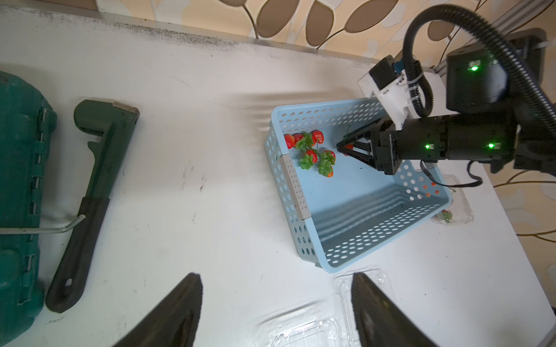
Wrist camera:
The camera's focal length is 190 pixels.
Is the dark wrench at (90, 195) beyond where the jaws end up after a 8.5 cm advance along their pointing direction? Yes or no?
Answer: Yes.
distance left right from fingers to the dark wrench at (90, 195)? No need to be exact.
Answer: 21 cm left.
